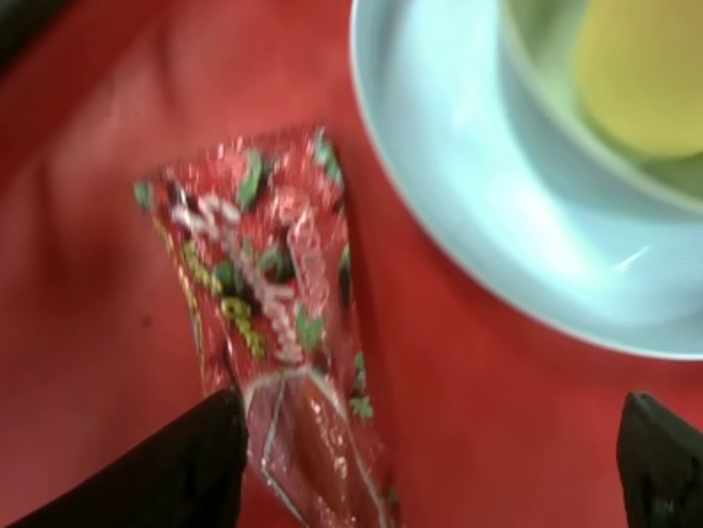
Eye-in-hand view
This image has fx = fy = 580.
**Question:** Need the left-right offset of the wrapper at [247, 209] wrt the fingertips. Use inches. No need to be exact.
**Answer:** 2in to the left to line up with the wrapper at [247, 209].

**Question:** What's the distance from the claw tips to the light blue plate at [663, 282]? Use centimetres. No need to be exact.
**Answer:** 10cm.

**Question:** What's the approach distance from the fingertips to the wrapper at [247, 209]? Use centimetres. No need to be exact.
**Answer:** Still 8cm.

